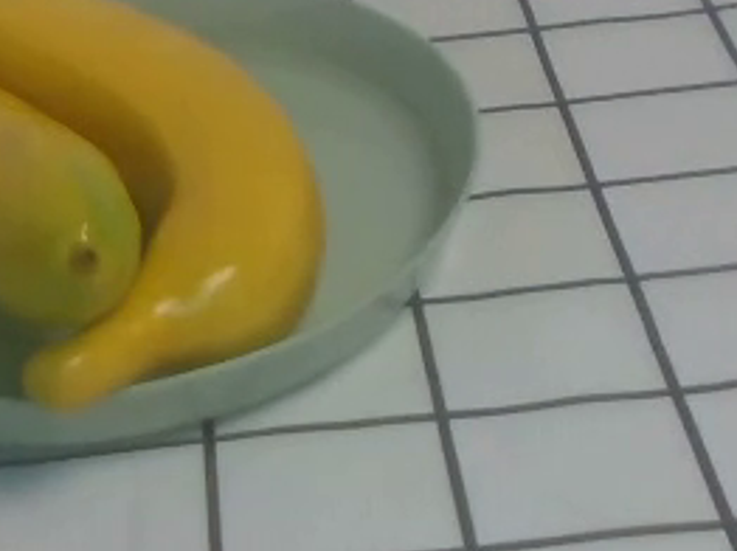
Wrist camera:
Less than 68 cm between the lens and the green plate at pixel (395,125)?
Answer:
Yes.
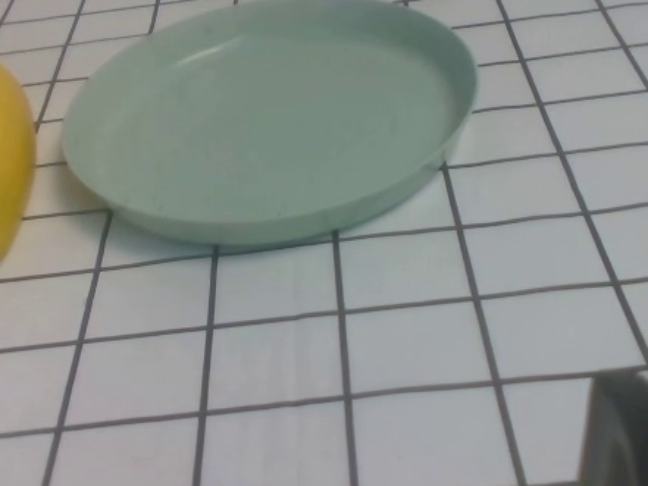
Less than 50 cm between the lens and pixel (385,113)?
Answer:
Yes.
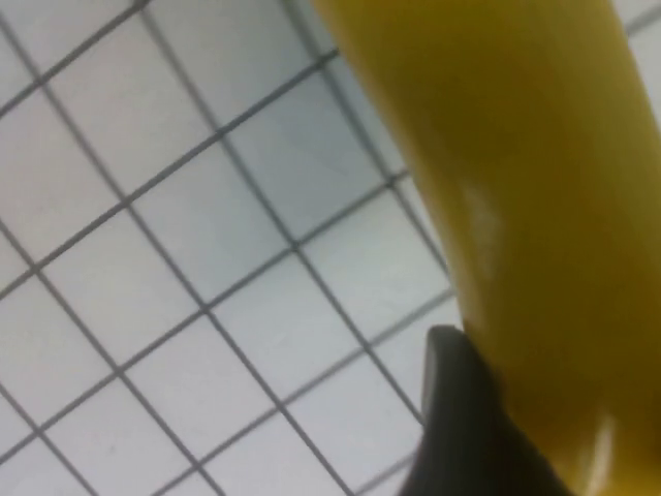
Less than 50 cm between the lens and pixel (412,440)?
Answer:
Yes.
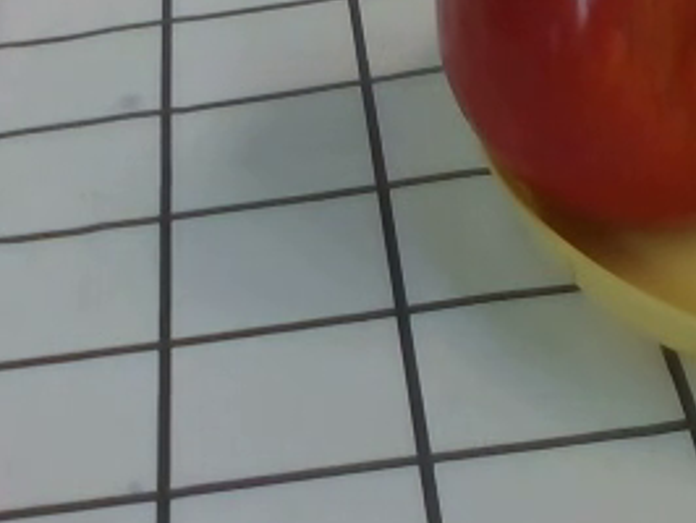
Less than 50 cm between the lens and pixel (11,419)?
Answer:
Yes.
